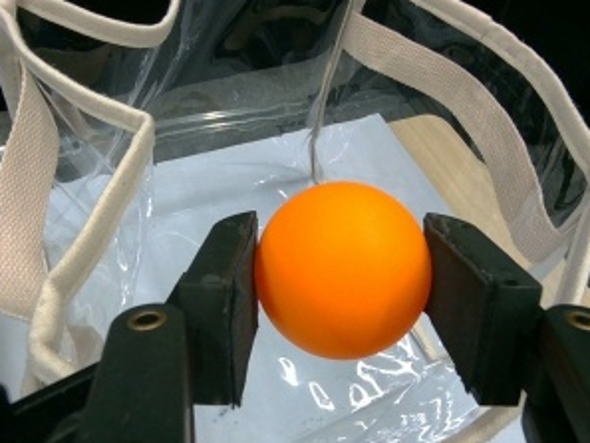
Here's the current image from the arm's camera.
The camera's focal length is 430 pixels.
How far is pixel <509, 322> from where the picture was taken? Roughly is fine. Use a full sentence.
In camera coordinates, pixel <509, 322> has a depth of 7 cm.
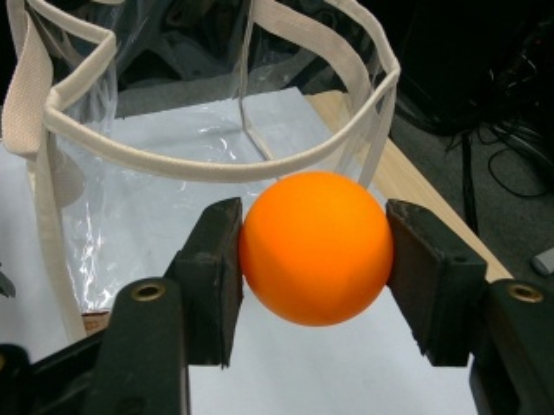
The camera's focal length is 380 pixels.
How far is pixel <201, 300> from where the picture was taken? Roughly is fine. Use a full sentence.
In camera coordinates, pixel <201, 300> has a depth of 7 cm.
